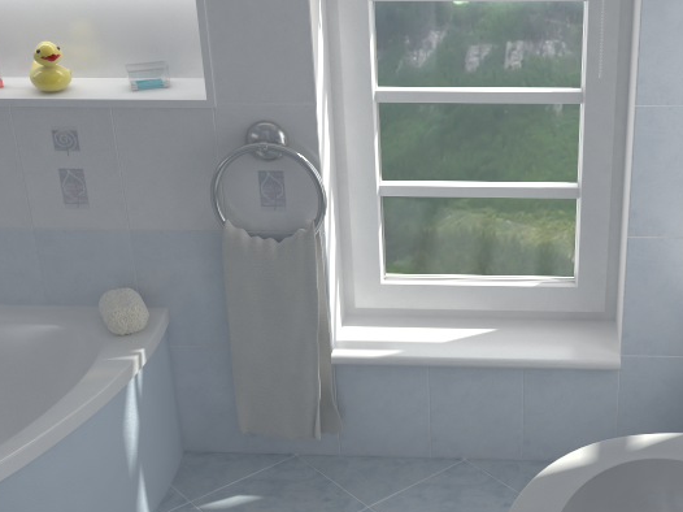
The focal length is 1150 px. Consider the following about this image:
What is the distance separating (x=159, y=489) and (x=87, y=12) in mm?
1227

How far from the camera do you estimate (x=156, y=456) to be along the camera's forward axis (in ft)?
9.88

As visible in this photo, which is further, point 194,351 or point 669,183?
point 194,351

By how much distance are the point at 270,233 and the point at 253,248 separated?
7 cm

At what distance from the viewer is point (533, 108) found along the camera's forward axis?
2936mm

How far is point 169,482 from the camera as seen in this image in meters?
3.11

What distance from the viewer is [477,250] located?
10.2 ft

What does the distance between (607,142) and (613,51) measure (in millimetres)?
234

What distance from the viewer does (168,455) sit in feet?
10.2

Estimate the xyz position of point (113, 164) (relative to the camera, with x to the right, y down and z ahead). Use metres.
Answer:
(-0.56, -0.23, 2.96)

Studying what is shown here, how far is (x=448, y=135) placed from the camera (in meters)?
3.00

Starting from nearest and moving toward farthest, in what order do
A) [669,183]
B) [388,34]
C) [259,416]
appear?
[669,183] → [388,34] → [259,416]

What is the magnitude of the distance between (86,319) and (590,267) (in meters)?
1.33

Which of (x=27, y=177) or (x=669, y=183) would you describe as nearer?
(x=669, y=183)

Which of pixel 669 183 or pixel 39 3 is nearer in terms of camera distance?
pixel 669 183

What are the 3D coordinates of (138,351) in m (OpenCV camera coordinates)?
(-0.49, 0.24, 2.87)

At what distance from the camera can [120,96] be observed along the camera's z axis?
2.91 m

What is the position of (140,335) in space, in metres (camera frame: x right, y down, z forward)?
(-0.50, 0.20, 2.95)

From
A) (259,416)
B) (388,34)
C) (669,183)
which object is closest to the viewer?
(669,183)

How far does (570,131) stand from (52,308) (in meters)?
1.44

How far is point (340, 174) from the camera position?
3097 millimetres

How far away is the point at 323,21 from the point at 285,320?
752mm

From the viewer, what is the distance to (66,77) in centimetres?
295
